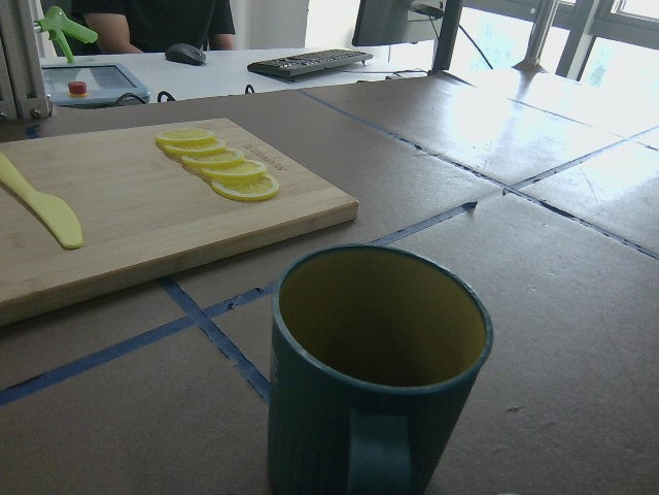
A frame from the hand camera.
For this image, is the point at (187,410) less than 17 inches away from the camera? Yes
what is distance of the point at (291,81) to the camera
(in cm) Approximately 123.9 centimetres
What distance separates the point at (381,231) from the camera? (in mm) Approximately 422 millimetres
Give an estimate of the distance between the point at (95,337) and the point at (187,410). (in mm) Approximately 77 millimetres
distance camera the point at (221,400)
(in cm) Approximately 24.8 centimetres
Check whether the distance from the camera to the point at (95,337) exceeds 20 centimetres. Yes
